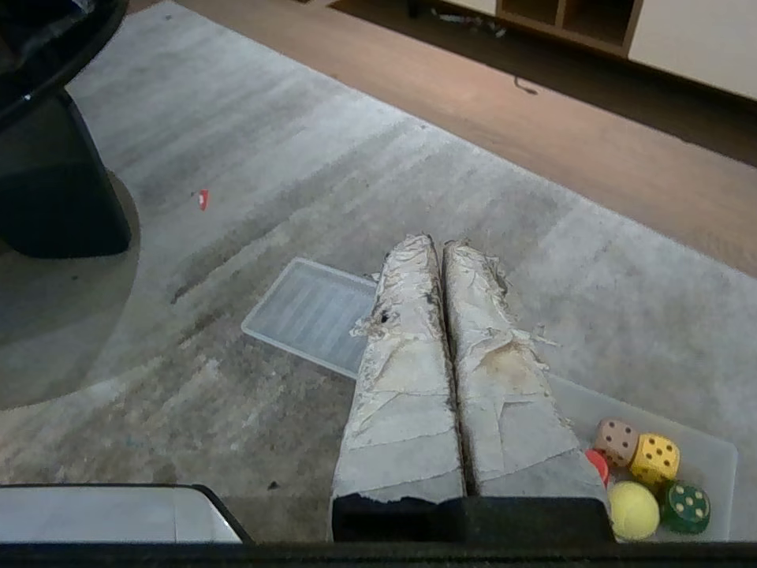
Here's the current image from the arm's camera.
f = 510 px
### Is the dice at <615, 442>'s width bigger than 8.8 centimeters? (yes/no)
No.

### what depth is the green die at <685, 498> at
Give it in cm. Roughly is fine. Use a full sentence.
In camera coordinates, the green die at <685, 498> has a depth of 62 centimeters.

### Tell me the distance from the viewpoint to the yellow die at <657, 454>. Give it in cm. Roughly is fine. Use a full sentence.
In camera coordinates, the yellow die at <657, 454> has a depth of 66 centimeters.

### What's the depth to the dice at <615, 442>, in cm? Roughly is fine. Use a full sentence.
The range from the camera to the dice at <615, 442> is 67 centimeters.

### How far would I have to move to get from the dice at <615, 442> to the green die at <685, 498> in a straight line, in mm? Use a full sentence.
The real-world distance between the dice at <615, 442> and the green die at <685, 498> is approximately 99 millimeters.

